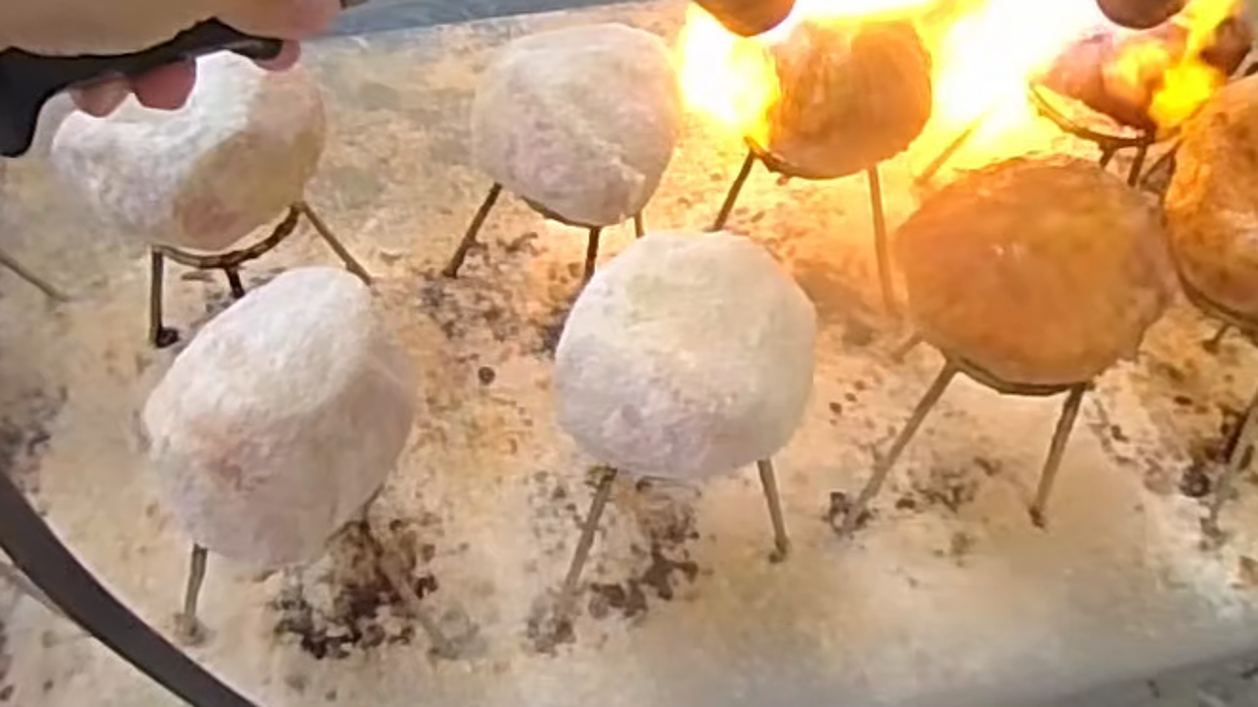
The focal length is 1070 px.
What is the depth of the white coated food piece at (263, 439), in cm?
49.0
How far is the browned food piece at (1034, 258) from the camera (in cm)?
55.4
